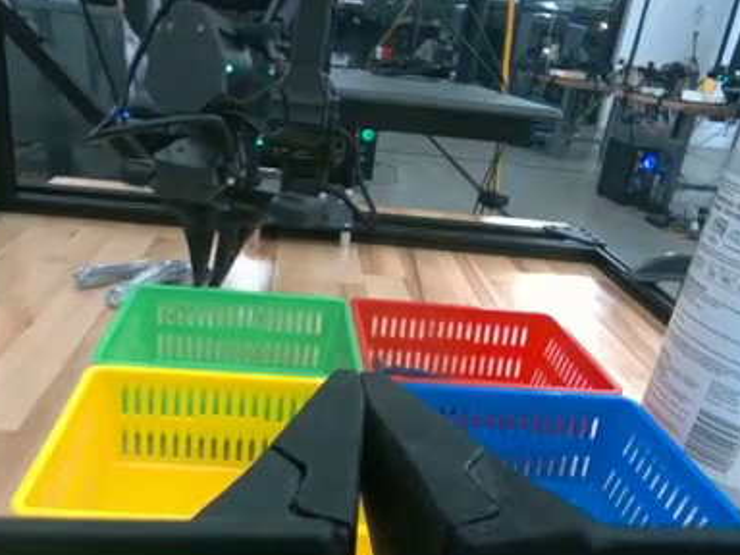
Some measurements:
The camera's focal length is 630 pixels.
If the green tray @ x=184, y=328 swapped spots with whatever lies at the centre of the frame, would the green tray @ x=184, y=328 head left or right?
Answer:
Right.
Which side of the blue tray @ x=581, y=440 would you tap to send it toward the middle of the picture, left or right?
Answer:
Right.
